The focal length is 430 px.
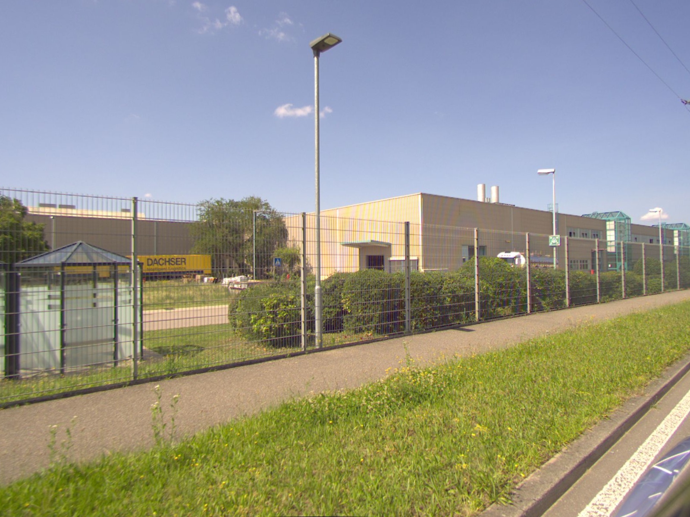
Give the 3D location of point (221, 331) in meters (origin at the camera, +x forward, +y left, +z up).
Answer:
(14.43, 4.22, -2.42)

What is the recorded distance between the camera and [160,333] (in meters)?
14.7

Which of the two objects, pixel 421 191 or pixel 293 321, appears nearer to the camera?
pixel 293 321

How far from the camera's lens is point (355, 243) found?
55919 millimetres

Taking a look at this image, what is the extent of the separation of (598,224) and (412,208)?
164 ft

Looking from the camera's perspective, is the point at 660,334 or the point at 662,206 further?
the point at 662,206

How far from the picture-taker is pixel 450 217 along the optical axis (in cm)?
5337

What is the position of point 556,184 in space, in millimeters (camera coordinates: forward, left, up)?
(26269, -12576, 4279)

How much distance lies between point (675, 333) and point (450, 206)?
4682cm

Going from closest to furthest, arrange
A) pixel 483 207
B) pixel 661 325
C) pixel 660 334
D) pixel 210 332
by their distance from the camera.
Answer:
pixel 660 334, pixel 661 325, pixel 210 332, pixel 483 207

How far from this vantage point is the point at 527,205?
65.4m

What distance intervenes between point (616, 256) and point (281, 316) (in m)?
13.2

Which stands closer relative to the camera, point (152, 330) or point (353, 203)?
point (152, 330)

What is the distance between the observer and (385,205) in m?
54.2

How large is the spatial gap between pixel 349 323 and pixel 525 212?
200ft

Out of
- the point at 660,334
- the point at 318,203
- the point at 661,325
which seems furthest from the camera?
the point at 661,325

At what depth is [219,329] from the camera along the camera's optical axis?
15.0 meters

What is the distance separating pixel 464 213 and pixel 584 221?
35.8 m

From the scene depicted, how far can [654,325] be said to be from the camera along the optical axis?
28.1 feet

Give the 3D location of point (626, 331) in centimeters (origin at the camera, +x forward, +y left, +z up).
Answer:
(757, -478, -119)

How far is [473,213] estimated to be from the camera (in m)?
56.5

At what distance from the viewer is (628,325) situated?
8.77m

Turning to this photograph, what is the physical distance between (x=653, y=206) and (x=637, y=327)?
47.9 meters
